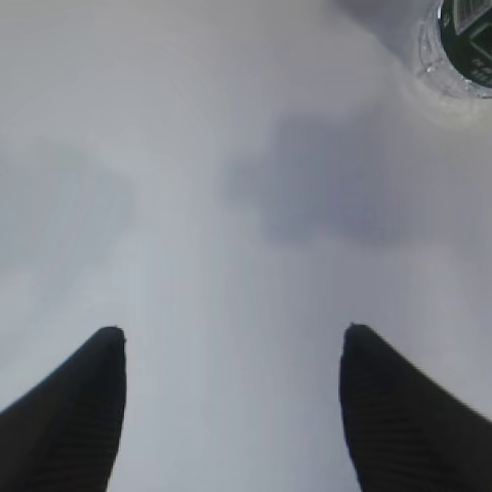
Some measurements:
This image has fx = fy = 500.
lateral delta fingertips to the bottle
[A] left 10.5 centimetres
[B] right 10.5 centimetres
[B] right 10.5 centimetres
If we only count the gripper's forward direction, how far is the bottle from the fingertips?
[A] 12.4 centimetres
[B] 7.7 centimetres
[A] 12.4 centimetres
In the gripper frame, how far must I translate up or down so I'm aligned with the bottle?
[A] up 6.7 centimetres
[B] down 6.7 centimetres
[A] up 6.7 centimetres
